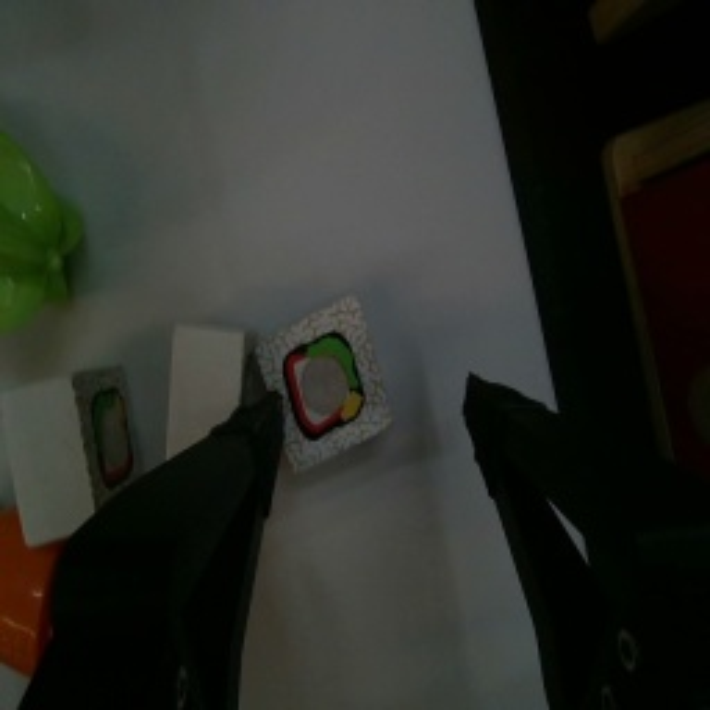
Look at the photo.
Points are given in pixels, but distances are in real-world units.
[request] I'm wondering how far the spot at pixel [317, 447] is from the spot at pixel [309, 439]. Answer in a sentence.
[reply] distance from the spot at pixel [309, 439] to the spot at pixel [317, 447] is roughly 3 mm
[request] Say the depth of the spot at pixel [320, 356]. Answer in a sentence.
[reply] In camera coordinates, the spot at pixel [320, 356] has a depth of 142 mm.
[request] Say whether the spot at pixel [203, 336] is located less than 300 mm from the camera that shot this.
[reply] Yep.
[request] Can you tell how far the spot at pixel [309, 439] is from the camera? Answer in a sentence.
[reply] The camera is separated from the spot at pixel [309, 439] by 143 mm.
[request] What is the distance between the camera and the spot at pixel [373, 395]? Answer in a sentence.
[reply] Seen from the camera, the spot at pixel [373, 395] lies at a depth of 144 mm.
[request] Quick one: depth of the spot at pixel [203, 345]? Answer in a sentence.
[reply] From where the picture was taken, the spot at pixel [203, 345] is about 144 mm away.
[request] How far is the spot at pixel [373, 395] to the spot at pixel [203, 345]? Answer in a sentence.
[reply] Measured in 3D, the distance from the spot at pixel [373, 395] to the spot at pixel [203, 345] is 57 mm.
